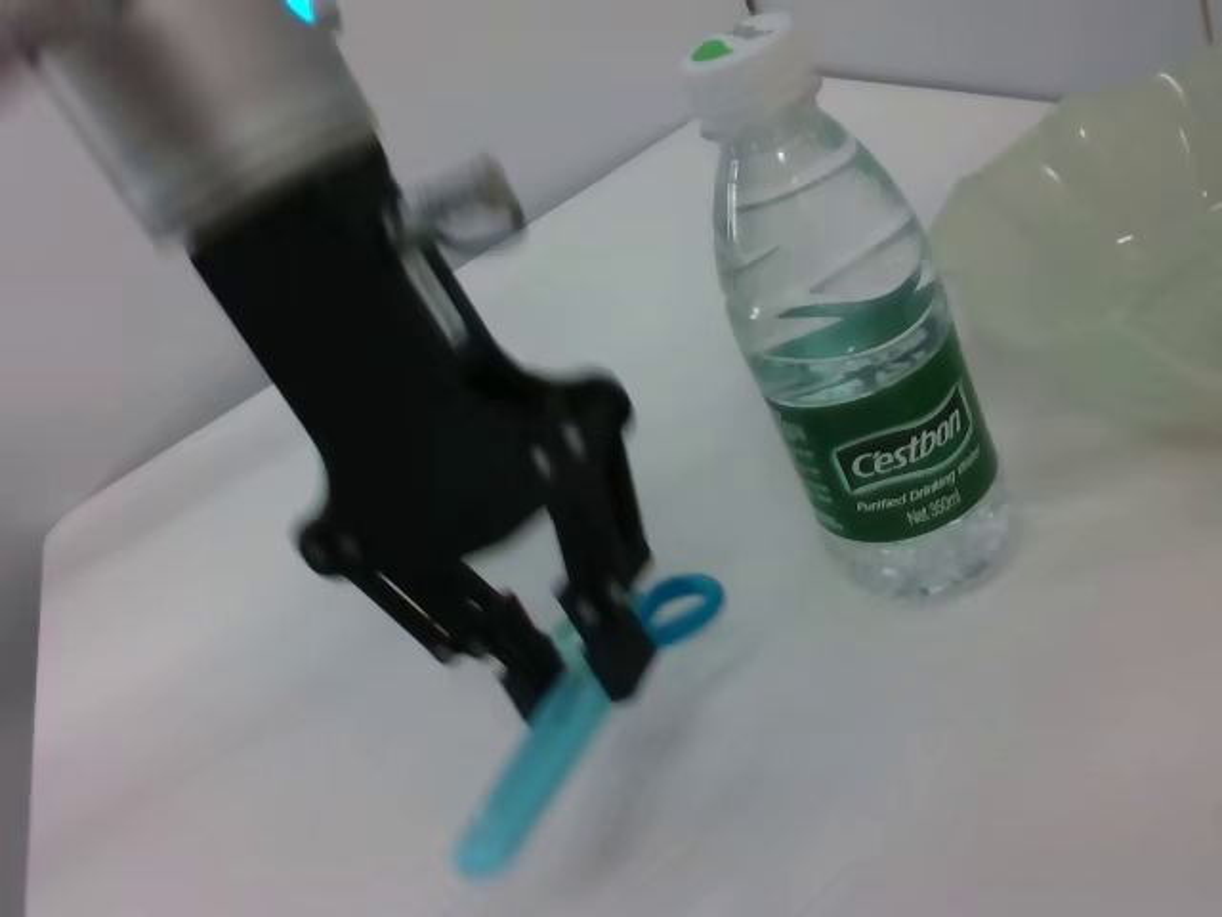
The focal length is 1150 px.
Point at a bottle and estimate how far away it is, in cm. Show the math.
Pixel: (837, 310)
Endpoints: (739, 343), (936, 275)
Span in the image = √((936 - 739)² + (343 - 275)²) = 208 px
Physical span ≈ 5.7 cm
Depth = focal length × physical span / span in the image = 1150 × 5.7 / 208 = 31.5 cm
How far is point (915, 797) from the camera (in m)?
0.313
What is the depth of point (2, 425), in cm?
73.2
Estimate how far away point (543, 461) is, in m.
0.261
